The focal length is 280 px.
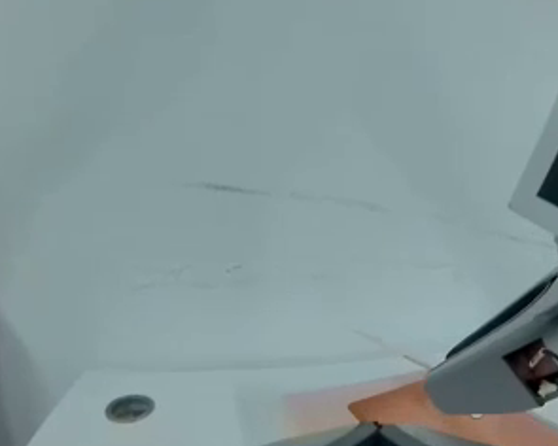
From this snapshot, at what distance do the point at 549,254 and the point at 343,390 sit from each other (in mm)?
824

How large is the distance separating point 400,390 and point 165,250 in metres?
0.410

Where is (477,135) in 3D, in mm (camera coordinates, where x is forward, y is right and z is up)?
(579, 453, 238)

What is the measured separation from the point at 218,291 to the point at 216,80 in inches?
13.74

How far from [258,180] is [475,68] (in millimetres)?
601

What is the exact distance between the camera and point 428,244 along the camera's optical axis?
1.796ft

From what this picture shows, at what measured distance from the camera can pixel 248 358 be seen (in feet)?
1.581

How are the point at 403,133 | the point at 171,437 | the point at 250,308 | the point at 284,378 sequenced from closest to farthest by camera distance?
1. the point at 171,437
2. the point at 284,378
3. the point at 250,308
4. the point at 403,133

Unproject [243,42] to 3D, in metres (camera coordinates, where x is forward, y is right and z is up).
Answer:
(0.503, -0.078, 0.316)

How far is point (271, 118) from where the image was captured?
0.507 meters

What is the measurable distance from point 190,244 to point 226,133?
187mm

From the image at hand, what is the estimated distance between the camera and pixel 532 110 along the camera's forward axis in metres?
0.618

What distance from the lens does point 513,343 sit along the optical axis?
70mm

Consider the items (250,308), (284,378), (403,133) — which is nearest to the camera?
(284,378)

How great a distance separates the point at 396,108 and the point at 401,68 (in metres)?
0.096

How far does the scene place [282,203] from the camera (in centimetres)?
50.6

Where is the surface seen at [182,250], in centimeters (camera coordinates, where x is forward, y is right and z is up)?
(47.9, -15.5, -4.0)

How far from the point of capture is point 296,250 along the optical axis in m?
0.506

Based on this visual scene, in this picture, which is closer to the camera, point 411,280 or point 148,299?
point 148,299

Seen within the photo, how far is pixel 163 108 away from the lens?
0.482 meters

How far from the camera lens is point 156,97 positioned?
1.575 feet

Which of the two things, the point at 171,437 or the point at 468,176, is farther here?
the point at 468,176

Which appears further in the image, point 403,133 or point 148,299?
point 403,133
